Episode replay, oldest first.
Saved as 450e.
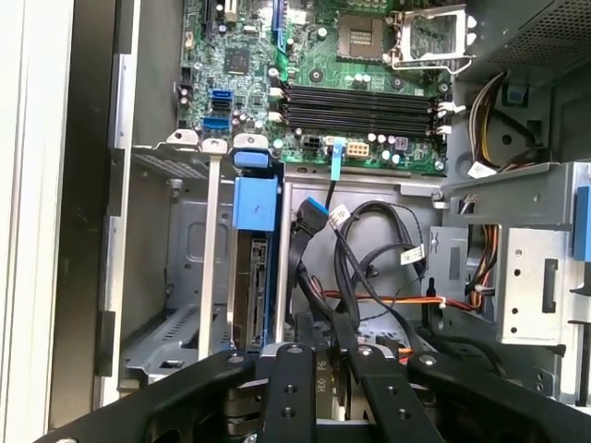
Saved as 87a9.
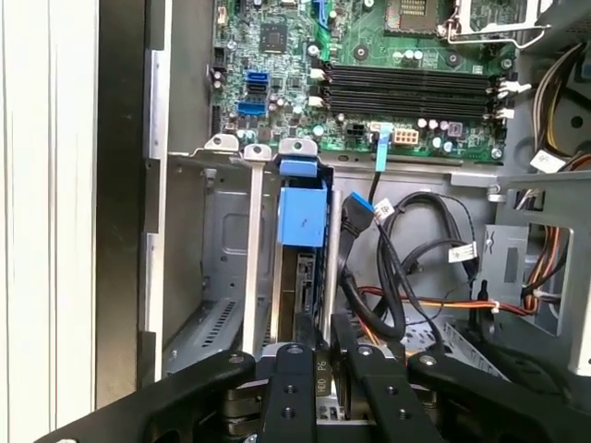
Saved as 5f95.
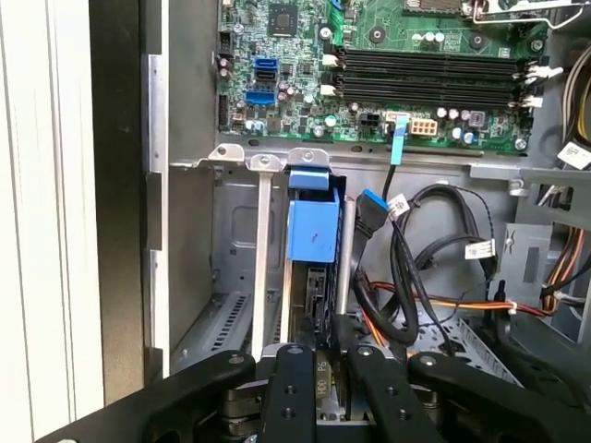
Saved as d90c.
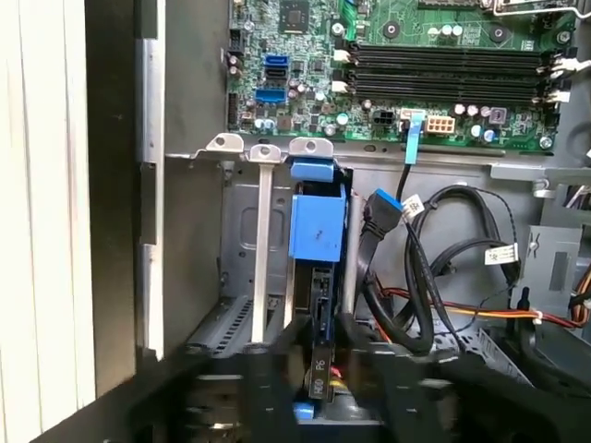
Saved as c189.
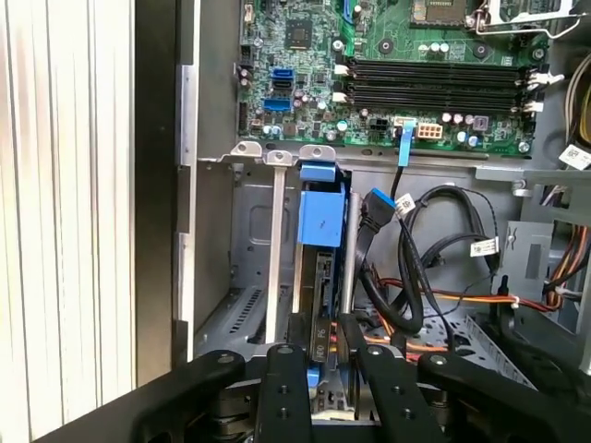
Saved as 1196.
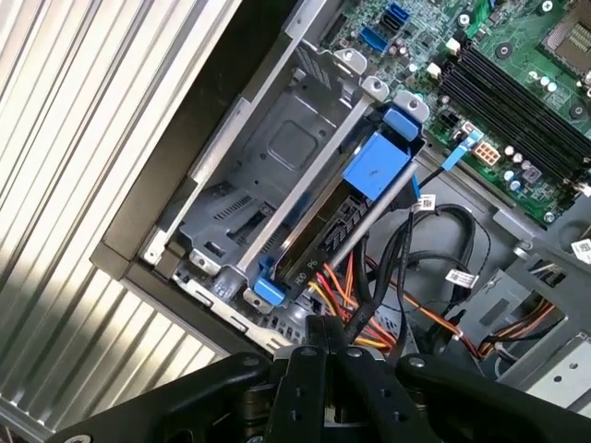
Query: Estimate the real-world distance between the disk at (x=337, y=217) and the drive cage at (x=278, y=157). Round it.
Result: 0.16 m
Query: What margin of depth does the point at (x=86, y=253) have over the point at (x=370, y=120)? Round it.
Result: 0.20 m
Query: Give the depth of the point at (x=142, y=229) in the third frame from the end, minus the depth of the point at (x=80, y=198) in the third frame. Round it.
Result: -0.18 m
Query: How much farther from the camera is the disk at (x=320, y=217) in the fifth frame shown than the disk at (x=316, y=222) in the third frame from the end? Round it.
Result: 0.03 m
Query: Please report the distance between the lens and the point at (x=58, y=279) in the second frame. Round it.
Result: 0.33 m
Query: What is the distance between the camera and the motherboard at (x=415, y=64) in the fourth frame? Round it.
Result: 0.26 m
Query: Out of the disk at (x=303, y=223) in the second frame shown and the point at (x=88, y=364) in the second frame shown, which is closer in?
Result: the disk at (x=303, y=223) in the second frame shown
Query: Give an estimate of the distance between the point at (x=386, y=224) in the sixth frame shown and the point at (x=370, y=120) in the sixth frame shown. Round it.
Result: 0.16 m
